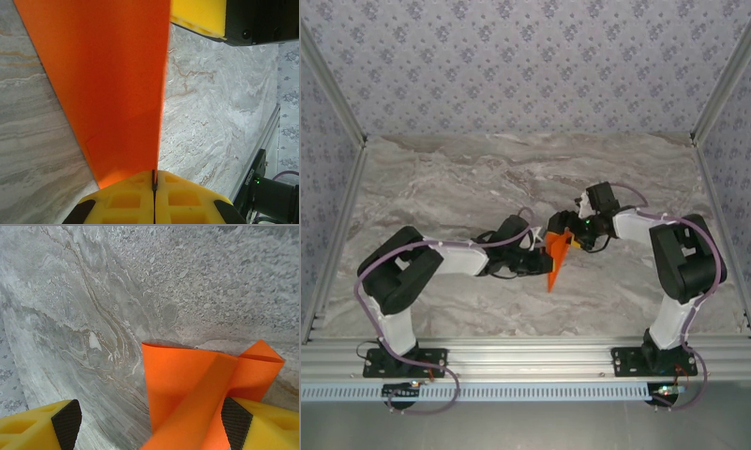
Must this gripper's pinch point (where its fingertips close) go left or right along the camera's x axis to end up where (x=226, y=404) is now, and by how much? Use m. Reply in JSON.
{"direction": "right", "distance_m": 0.037}

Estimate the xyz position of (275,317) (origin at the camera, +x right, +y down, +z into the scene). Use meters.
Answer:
(0.049, -0.008, 0.070)

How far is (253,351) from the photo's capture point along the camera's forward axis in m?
0.079

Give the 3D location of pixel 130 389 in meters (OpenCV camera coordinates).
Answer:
(-0.016, 0.043, 0.153)

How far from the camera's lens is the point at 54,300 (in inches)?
8.62

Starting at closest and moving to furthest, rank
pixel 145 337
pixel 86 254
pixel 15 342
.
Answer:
pixel 145 337, pixel 86 254, pixel 15 342

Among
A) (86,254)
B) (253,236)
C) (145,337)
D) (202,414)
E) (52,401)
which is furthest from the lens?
(52,401)

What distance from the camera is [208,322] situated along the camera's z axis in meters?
0.090

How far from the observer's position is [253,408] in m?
0.076

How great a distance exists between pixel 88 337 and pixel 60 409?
0.364 ft

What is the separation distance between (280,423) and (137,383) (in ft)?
0.315

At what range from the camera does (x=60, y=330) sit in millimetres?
230

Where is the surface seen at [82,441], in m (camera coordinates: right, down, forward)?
(-0.106, 0.161, 0.284)

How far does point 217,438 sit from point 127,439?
0.357ft

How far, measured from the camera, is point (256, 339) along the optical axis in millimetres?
77

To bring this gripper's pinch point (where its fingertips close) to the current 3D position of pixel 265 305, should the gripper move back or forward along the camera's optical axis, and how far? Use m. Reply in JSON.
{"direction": "back", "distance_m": 0.022}

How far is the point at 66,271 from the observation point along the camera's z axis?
18.0 cm

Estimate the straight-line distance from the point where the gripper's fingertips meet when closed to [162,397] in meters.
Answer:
0.028

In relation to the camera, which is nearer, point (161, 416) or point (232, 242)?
point (232, 242)

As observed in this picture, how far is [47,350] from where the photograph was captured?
0.949 feet

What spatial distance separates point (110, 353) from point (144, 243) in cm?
9.4

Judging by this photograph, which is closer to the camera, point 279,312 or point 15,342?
point 279,312

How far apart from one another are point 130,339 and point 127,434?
0.337ft

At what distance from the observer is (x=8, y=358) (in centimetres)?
60.7

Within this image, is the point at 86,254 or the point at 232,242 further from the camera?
the point at 86,254

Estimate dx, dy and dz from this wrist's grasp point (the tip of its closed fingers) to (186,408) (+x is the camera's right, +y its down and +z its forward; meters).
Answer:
(0.020, 0.005, 0.011)

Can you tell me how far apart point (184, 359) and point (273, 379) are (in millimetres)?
42
